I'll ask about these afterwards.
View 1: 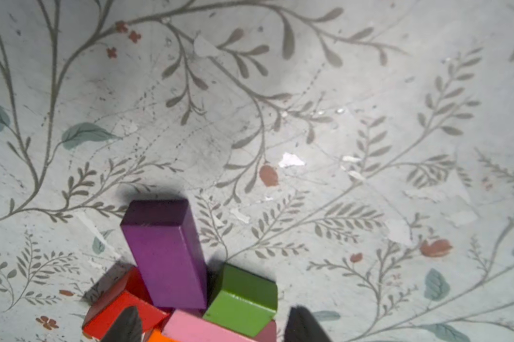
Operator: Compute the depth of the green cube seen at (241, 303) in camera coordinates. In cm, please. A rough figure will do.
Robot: approx. 16 cm
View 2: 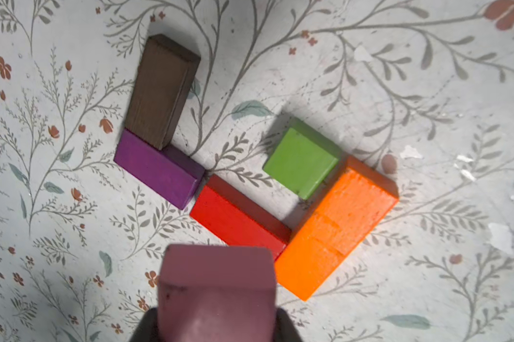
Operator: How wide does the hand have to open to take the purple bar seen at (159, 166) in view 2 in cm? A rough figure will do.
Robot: approx. 3 cm
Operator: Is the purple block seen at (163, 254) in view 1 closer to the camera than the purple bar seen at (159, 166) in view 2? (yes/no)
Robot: yes
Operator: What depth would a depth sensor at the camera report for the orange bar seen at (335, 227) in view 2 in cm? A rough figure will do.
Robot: approx. 18 cm
